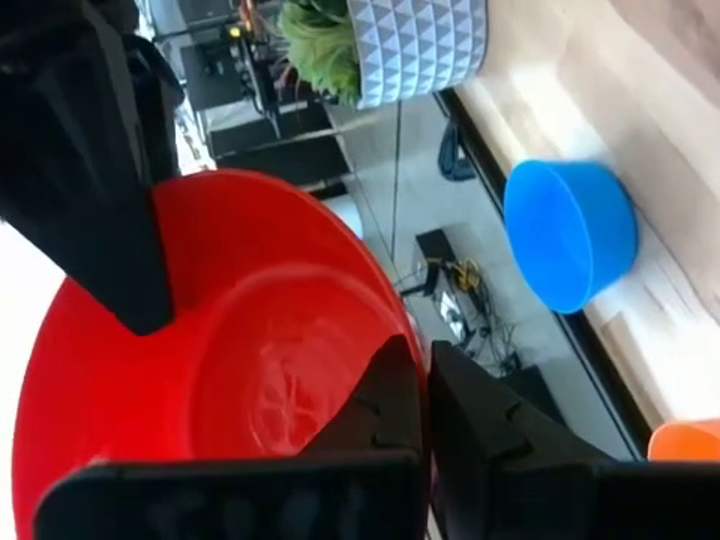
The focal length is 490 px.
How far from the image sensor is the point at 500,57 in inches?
17.18

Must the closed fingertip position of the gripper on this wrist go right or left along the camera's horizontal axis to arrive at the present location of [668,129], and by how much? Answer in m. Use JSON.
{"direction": "right", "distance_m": 0.164}

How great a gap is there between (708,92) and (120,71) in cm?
26.8

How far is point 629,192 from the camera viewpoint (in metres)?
0.32

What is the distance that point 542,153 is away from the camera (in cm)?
41.7

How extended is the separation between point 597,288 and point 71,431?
0.31 meters

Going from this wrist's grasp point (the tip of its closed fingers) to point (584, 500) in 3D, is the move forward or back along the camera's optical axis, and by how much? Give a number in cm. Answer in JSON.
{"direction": "back", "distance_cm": 7.0}

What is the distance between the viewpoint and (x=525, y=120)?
42.6 cm

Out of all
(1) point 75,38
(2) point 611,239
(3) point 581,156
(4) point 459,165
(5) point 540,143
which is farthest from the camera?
(4) point 459,165

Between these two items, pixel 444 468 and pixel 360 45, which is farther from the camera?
pixel 360 45

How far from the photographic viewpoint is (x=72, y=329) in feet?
0.47

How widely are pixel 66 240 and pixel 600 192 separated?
310mm

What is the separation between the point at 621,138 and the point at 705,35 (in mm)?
86

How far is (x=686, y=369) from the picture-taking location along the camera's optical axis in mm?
319

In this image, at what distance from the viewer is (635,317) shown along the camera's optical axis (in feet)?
1.17

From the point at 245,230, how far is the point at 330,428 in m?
0.08

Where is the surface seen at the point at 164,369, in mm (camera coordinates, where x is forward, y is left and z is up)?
(154, 61, -31)

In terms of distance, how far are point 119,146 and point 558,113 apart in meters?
0.34

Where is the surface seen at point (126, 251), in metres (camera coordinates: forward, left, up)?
(0.136, 0.064, 0.005)

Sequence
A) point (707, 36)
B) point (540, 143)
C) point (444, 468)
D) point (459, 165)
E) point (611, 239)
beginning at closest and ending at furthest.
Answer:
1. point (444, 468)
2. point (707, 36)
3. point (611, 239)
4. point (540, 143)
5. point (459, 165)

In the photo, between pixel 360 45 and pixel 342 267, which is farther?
pixel 360 45

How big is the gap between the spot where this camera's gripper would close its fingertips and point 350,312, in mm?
32

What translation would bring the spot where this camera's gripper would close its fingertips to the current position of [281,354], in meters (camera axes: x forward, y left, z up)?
(0.039, 0.039, -0.005)

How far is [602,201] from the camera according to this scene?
1.043 feet

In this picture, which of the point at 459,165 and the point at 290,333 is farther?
the point at 459,165

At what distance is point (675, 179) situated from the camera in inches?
10.95

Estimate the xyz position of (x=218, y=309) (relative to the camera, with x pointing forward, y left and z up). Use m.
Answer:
(0.152, 0.043, -0.012)
